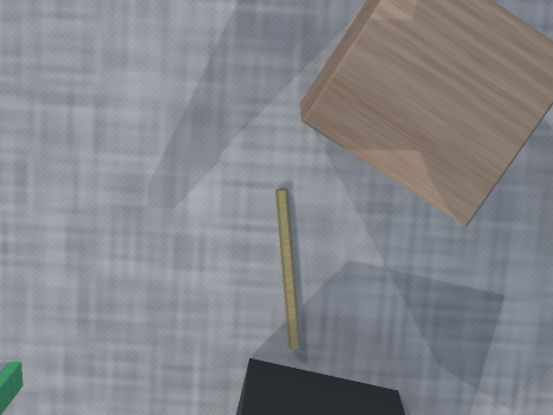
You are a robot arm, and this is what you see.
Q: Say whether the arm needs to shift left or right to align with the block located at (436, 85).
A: Right, I think.
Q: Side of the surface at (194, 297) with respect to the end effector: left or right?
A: Left, I think.
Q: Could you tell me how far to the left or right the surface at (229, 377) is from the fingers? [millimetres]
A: Roughly 18 millimetres left.
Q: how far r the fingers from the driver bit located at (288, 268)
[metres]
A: 0.04 metres.
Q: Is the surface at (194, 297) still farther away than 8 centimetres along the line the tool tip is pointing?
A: no
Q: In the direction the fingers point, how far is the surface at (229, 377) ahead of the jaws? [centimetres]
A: 4 centimetres from the fingertips.
